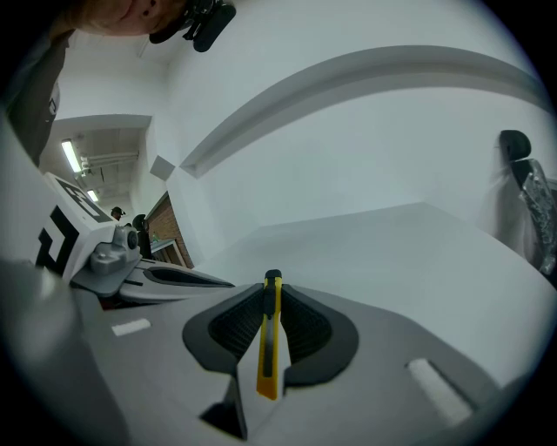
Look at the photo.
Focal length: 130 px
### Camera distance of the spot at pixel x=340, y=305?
6.4 centimeters.

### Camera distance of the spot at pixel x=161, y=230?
232.8 centimeters.

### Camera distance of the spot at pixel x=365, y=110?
45.1 centimeters.

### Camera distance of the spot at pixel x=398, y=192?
50.1 centimeters.

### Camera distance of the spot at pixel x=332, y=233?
49.2 centimeters.

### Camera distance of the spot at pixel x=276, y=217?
87.0 centimeters.

